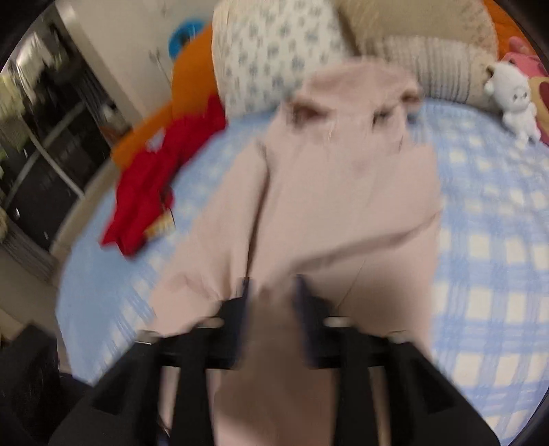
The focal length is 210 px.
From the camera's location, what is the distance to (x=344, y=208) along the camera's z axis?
0.694 feet

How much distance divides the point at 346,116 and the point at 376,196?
0.759ft

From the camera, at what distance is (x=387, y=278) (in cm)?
14.9

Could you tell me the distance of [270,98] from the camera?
1.544ft

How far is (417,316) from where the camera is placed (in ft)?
0.41

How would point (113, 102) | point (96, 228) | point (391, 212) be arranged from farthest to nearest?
point (113, 102) > point (96, 228) > point (391, 212)

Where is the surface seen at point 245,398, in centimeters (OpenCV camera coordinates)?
(-2.6, 15.2, 14.3)

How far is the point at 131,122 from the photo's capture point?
1.12m

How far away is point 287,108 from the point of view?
14.04 inches

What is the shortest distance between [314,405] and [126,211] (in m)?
0.52

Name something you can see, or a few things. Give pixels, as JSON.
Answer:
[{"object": "bed", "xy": [480, 240]}]

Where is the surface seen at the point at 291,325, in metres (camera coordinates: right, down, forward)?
(0.014, 0.084, 0.169)

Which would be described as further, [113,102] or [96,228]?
[113,102]

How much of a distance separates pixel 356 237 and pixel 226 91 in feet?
1.92

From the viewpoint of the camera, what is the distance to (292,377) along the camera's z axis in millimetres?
137

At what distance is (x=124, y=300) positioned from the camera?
1.102 feet

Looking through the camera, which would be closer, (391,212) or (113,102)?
(391,212)

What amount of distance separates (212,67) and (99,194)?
2263mm
